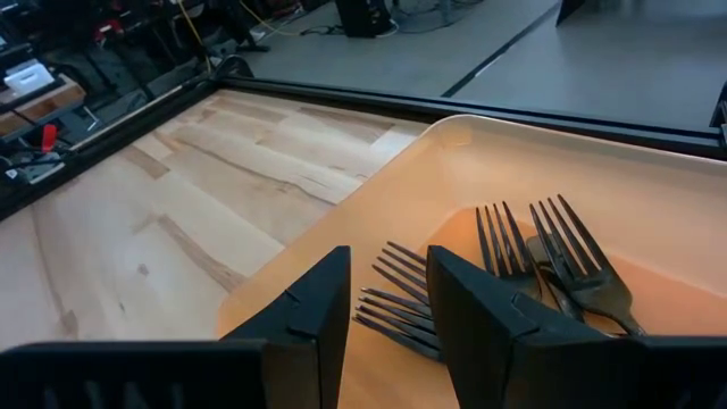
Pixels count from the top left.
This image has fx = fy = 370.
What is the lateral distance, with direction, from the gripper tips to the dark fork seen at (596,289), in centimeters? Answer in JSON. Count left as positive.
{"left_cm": -10.4}
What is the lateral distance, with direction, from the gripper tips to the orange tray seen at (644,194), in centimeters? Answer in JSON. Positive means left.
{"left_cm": -12.3}
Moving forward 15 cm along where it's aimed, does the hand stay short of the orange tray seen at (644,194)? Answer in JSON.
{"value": false}
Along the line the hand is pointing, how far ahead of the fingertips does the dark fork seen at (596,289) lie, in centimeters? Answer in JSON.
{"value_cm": 5.8}
